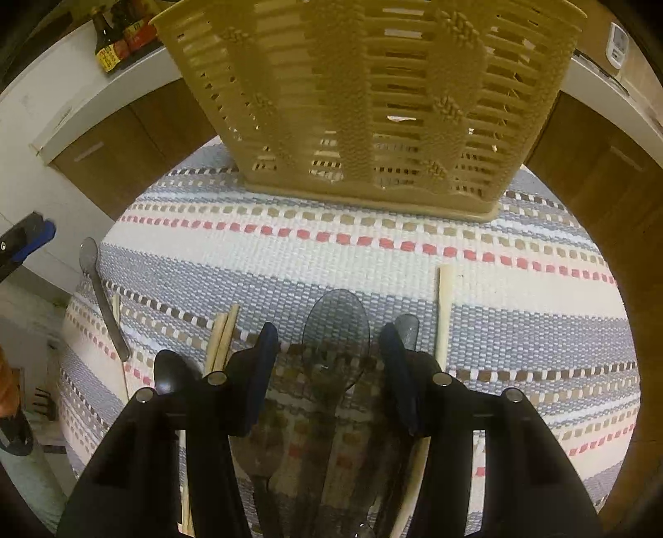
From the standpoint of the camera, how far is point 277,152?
5.27 inches

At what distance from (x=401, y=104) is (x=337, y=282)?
0.097 metres

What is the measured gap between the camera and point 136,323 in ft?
0.493

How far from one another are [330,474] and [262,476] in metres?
0.039

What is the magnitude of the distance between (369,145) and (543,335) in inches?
5.77

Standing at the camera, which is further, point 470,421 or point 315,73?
point 315,73

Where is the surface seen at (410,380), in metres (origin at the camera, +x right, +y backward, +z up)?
(0.028, -0.081, -0.039)

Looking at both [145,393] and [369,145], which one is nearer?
[145,393]

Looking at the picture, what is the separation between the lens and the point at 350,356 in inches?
4.91

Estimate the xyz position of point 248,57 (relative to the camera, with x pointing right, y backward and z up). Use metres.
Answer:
(-0.034, -0.076, 0.089)

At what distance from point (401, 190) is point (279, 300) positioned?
3.70 inches

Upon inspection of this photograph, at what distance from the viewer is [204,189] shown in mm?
189

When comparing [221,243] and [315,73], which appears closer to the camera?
[315,73]

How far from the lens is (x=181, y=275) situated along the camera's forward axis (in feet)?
0.523

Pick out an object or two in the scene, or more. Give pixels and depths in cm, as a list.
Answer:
- translucent grey spoon (337, 327): 13.2 cm
- single chopstick (444, 315): 12.4 cm
- black spoon (170, 377): 11.5 cm

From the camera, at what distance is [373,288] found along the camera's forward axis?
0.137 m

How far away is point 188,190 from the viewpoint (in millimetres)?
194

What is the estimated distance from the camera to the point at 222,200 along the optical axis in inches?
7.10
